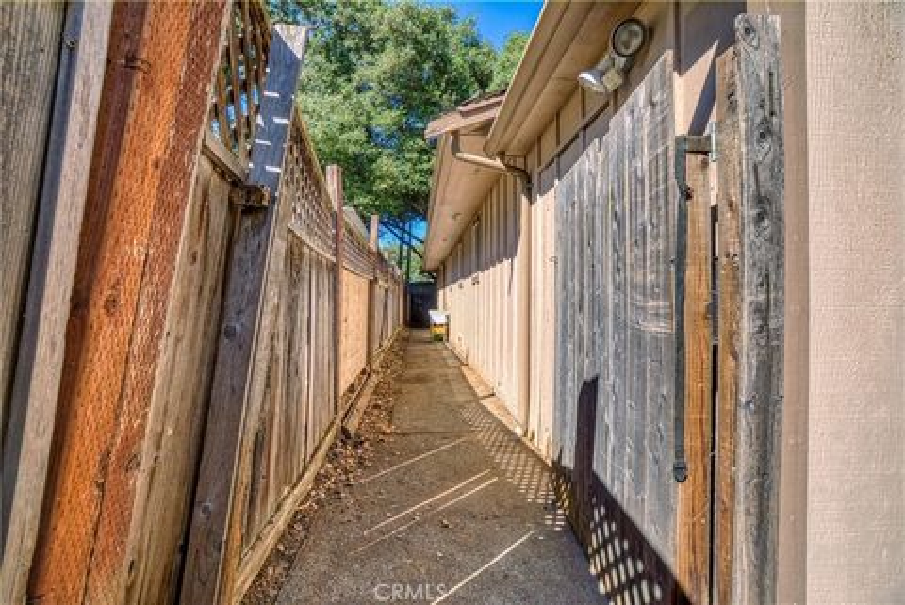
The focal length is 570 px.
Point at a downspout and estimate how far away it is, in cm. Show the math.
Pixel: (519, 270)
Edges: (500, 161), (534, 436)
Size in pixels = √((534 − 500)² + (436 − 161)²) = 277 px
True size ≈ 209.4 cm
Distance from the camera = focal length × true size / size in pixels = 570 × 209.4 / 277 = 430.9 cm
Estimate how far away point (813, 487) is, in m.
1.49
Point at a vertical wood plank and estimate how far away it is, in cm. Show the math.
Pixel: (338, 277)
Edges: (334, 164), (338, 409)
Size in pixels = √((338 − 334)² + (409 − 164)²) = 245 px
True size ≈ 166.1 cm
Distance from the camera = focal length × true size / size in pixels = 570 × 166.1 / 245 = 386.4 cm
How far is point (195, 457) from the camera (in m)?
1.73
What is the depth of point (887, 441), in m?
1.50
